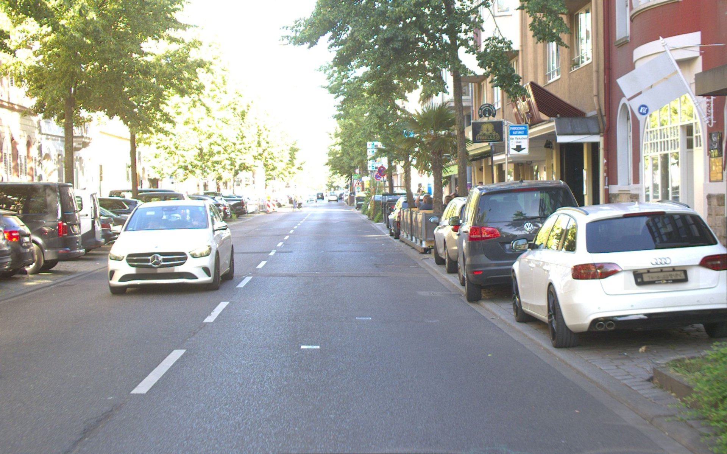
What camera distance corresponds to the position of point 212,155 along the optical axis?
7942 cm

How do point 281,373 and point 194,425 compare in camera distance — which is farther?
point 281,373

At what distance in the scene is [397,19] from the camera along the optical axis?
101 ft

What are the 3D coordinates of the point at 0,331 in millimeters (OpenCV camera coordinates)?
(-4401, 1330, 15848)

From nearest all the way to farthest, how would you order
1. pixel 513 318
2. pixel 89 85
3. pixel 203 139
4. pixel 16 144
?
pixel 513 318, pixel 89 85, pixel 16 144, pixel 203 139

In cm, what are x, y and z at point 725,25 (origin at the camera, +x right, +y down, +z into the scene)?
(666, -358, 2373)

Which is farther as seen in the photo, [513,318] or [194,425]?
[513,318]

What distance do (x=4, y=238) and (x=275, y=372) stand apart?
1290 centimetres

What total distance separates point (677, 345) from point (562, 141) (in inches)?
1134

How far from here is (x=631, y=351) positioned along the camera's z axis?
12.4 m

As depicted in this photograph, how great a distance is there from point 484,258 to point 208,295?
175 inches

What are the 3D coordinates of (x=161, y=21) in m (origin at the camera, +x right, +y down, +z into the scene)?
(-5.68, -5.67, 36.89)

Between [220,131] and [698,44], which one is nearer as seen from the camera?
[698,44]

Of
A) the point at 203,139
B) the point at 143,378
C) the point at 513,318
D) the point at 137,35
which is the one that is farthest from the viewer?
the point at 203,139

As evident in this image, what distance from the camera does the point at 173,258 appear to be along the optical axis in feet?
69.8

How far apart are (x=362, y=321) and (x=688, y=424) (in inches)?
311

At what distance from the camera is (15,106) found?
167 feet

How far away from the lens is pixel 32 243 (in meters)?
25.2

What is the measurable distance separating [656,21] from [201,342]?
15.9 m

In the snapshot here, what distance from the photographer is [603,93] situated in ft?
111

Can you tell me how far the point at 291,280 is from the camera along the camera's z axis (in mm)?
23508

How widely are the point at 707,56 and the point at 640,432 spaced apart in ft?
58.1

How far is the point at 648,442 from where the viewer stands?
8081 millimetres
